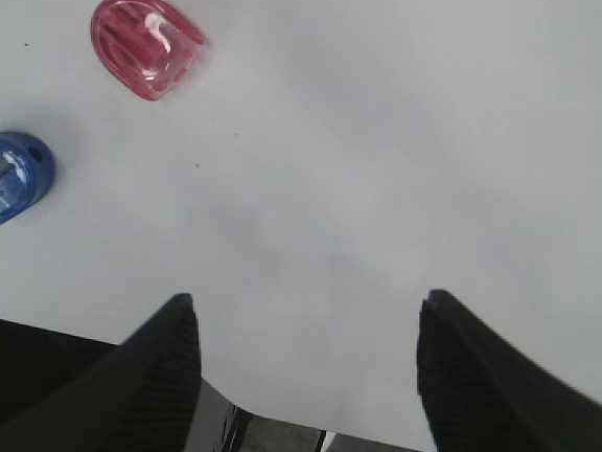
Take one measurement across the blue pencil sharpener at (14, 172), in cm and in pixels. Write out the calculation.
Actual size ~ 3.7 cm
Edge pixels: (14, 132), (14, 215)
Apparent size = 215 - 132 = 83 px
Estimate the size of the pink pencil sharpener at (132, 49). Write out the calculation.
Actual size ~ 3.7 cm
Edge pixels: (113, 74), (170, 5)
Apparent size = sqrt((170 - 113)**2 + (74 - 5)**2) = 89 px
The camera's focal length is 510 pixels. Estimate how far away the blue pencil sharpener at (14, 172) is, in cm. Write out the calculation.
Distance = focal length * actual size / apparent size = 510 * 3.7 / 83 = 22.7 cm
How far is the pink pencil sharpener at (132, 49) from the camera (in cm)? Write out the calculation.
Distance = focal length * actual size / apparent size = 510 * 3.7 / 89 = 21.2 cm
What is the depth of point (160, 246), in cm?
25.5
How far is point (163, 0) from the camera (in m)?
0.222
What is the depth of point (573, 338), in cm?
27.1
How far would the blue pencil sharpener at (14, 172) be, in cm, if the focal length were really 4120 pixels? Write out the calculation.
Distance = focal length * actual size / apparent size = 4120 * 3.7 / 83 = 183.7 cm
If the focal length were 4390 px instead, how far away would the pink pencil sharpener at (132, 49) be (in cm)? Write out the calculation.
Distance = focal length * actual size / apparent size = 4390 * 3.7 / 89 = 182.5 cm
